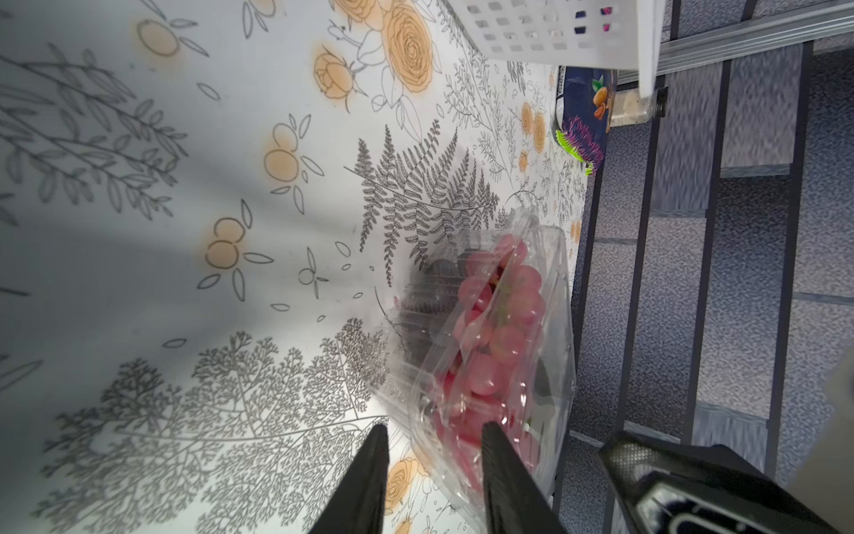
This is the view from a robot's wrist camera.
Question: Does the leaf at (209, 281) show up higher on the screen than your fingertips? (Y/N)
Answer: Y

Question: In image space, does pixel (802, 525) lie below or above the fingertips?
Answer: below

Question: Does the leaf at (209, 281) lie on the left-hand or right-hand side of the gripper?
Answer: left

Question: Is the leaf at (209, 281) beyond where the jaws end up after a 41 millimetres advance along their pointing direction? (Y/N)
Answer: N

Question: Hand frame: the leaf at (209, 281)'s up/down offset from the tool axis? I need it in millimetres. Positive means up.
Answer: +39

